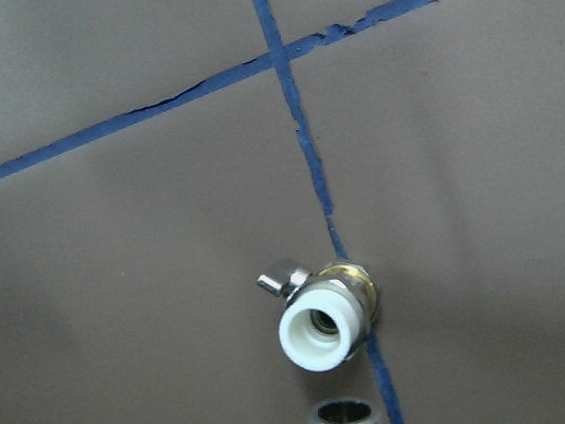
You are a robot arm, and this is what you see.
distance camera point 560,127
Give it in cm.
About 27.4cm.

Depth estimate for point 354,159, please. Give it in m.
About 0.308m.

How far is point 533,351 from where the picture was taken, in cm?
About 28.8cm.

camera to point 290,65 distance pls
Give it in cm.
About 31.4cm.

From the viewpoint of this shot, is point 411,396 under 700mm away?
Yep.

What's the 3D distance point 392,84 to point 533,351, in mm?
About 176mm.

